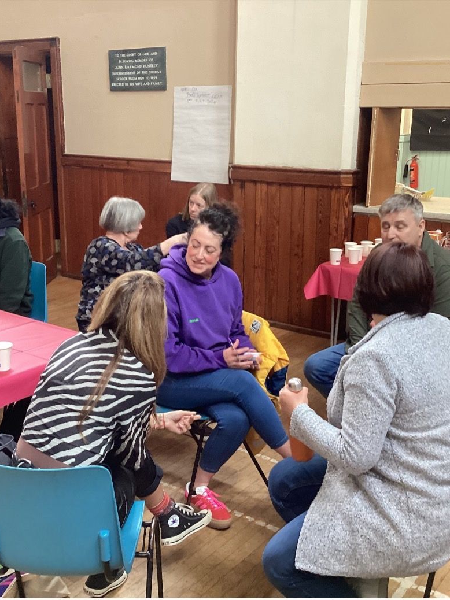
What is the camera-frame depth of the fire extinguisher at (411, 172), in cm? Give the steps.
Opposite edges: (415, 154), (414, 189)
Physical size across the view ≈ 35.2 cm
Size in pixels = √((415 - 414)² + (189 - 154)²) = 35 px
Focal length ≈ 680 px
Depth = focal length × physical size / size in pixels = 680 × 35.2 / 35 = 683.9 cm
